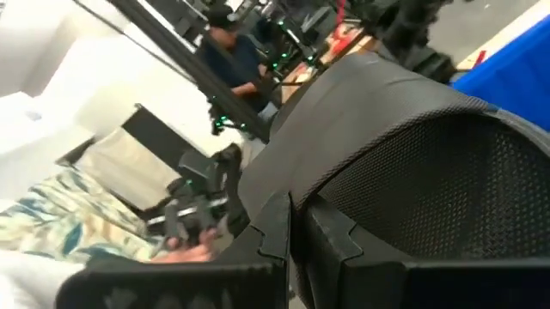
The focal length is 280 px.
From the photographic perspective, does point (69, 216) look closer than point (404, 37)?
No

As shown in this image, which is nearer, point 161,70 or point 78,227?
point 78,227

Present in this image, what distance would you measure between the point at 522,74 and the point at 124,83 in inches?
155.08

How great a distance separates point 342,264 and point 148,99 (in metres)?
3.99

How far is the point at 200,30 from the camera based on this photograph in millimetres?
1707

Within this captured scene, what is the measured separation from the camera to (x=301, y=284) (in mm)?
97

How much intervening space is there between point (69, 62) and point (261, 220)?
13.737 ft

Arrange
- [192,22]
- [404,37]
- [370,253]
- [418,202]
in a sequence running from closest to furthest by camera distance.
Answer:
[370,253]
[418,202]
[404,37]
[192,22]

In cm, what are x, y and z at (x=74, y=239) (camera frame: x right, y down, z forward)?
(-145.1, 63.7, 202.2)

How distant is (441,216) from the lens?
5.24 inches

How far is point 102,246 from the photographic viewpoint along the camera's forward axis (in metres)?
2.11

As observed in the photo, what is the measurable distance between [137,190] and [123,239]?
2.312ft

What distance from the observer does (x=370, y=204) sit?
0.469ft

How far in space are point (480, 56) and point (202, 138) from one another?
11.457 feet

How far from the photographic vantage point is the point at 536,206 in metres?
0.11

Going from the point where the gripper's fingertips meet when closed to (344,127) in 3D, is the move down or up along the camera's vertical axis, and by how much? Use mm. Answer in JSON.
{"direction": "up", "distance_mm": 28}

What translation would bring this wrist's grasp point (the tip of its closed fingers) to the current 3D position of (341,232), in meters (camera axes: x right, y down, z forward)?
(0.007, 0.002, -0.038)

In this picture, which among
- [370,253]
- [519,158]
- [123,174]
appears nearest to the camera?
[370,253]

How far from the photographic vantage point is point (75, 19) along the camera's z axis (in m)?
3.21

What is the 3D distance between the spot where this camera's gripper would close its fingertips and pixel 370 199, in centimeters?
5.2

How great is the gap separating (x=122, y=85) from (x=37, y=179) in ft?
5.35

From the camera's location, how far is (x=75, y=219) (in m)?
2.15

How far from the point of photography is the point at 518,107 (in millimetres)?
373

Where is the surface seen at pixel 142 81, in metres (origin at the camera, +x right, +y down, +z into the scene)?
(-1.687, -0.903, 3.590)

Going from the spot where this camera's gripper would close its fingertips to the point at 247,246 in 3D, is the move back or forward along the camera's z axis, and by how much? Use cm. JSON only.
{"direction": "back", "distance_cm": 4.7}

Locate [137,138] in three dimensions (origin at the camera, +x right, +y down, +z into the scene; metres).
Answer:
(-1.635, -0.162, 3.372)

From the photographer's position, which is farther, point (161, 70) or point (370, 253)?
point (161, 70)
